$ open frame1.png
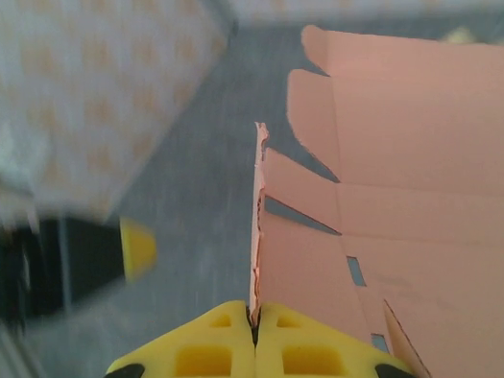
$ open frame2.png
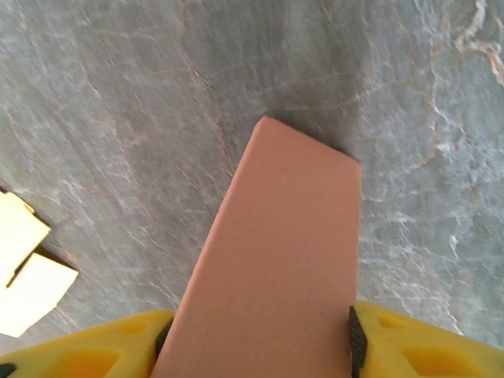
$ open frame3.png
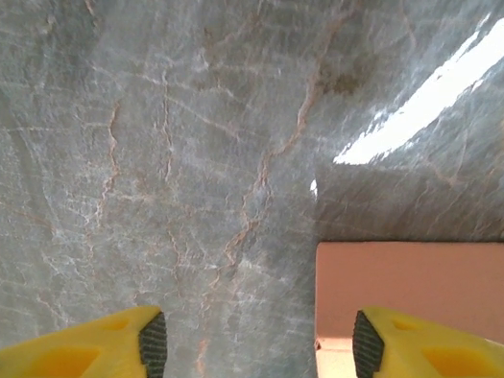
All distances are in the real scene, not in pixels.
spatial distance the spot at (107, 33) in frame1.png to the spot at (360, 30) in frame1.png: 43.2 centimeters
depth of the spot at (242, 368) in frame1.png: 6.3 centimeters
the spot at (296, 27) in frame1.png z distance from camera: 66.8 centimeters
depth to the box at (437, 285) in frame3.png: 12.5 centimeters
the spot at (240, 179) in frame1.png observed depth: 54.0 centimeters
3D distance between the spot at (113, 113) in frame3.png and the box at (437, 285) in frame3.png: 12.0 centimeters
